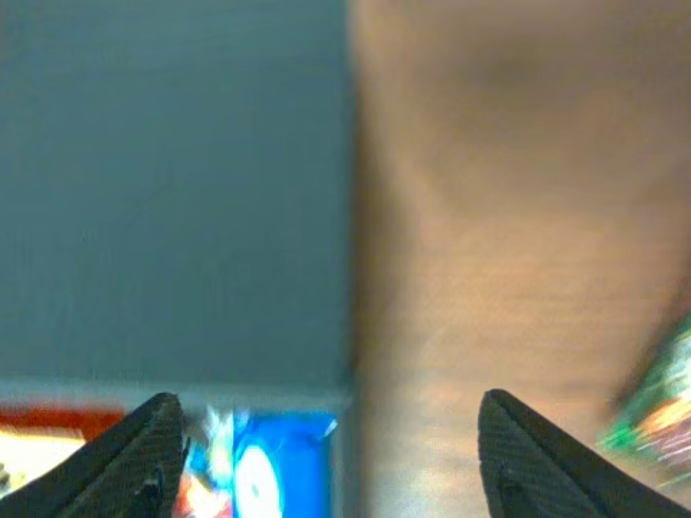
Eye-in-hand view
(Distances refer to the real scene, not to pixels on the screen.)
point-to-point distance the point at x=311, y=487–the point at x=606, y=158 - 198 mm
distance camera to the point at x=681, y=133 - 223 mm
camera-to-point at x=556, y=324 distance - 227 mm
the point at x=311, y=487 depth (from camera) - 182 mm
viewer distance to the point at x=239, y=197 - 193 mm
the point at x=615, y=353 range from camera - 225 mm
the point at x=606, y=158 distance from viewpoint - 225 mm
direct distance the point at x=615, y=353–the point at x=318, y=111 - 179 mm
